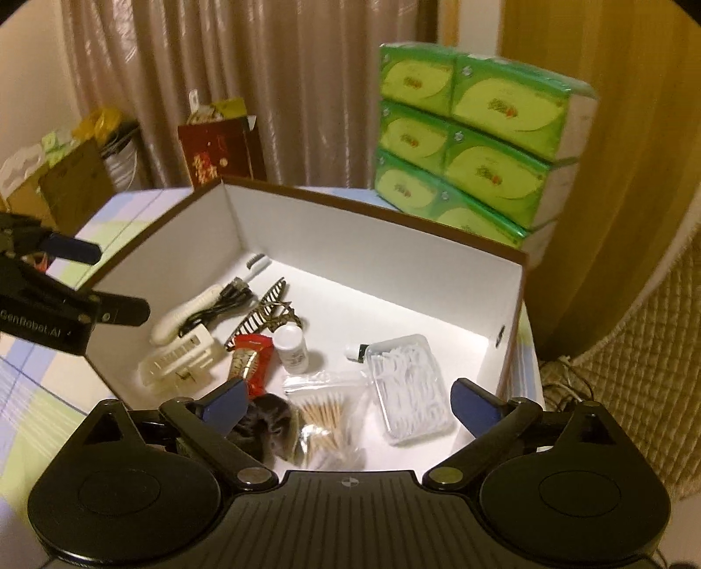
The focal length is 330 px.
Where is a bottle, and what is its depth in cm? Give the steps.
Position in the image: (288, 338)
Edges: (277, 352), (306, 345)
Size in pixels = sqrt((306 - 277)**2 + (352 - 345)**2) = 30 px
Physical size ~ 2.5 cm
Distance = focal length * physical size / size in pixels = 330 * 2.5 / 30 = 27.5 cm
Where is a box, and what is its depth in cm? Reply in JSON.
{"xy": [541, 111], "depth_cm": 22.0}
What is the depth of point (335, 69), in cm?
101.0
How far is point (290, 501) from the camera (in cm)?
4.9
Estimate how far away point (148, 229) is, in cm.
28.5
